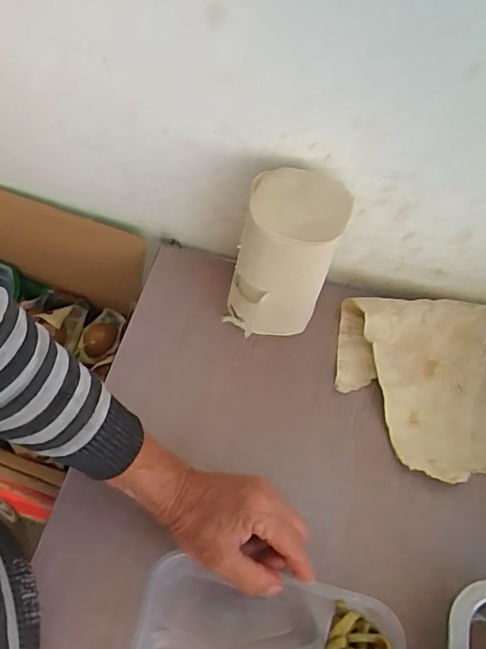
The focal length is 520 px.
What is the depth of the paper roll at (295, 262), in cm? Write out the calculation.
Edge pixels: (307, 169), (271, 336)
Physical span ≈ 14.8 cm
Apparent span = √((307 − 271)² + (336 − 169)²) = 171 px
Depth = focal length × physical span ÷ apparent span = 520 × 14.8 ÷ 171 = 45.0 cm
